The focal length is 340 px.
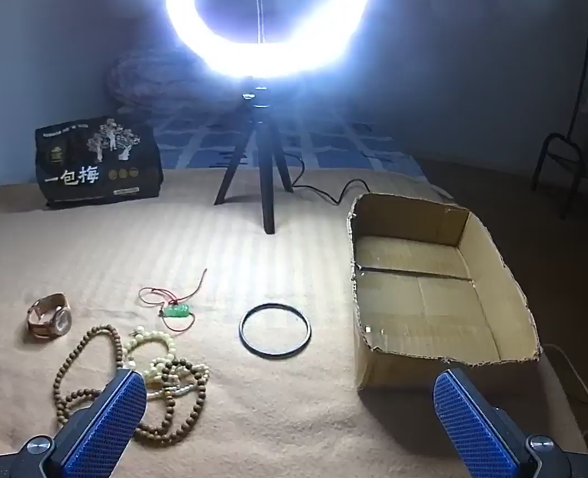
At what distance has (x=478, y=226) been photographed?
1.322ft

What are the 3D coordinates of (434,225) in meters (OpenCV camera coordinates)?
(0.196, -0.021, 0.452)

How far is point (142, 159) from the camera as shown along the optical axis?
53.5 centimetres

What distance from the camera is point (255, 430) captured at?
24.1 centimetres

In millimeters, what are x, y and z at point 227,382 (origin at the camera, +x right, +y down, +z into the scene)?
(-58, 124, 277)

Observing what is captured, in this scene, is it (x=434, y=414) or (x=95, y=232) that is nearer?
(x=434, y=414)

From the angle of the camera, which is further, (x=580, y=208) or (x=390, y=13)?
(x=580, y=208)

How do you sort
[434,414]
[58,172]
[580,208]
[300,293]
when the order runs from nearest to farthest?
[434,414], [300,293], [58,172], [580,208]

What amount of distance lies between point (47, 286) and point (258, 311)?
11.22 inches

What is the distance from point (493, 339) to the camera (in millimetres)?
314

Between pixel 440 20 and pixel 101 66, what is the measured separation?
5.016 feet

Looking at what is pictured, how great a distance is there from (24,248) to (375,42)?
1617mm

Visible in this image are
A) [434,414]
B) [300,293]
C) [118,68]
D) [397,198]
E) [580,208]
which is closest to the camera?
[434,414]

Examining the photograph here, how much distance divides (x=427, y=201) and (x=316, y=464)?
35.4 centimetres

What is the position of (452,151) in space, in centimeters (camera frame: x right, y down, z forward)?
(87.7, -50.4, 172.9)

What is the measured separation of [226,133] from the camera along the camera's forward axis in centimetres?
92.9

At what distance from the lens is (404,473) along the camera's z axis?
0.21 m

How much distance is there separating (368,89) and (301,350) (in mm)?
1564

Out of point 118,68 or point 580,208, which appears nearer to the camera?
point 118,68

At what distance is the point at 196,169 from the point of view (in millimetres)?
656

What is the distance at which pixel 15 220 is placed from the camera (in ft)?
1.63

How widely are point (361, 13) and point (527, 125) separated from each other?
180.9cm

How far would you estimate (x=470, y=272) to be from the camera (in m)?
0.41
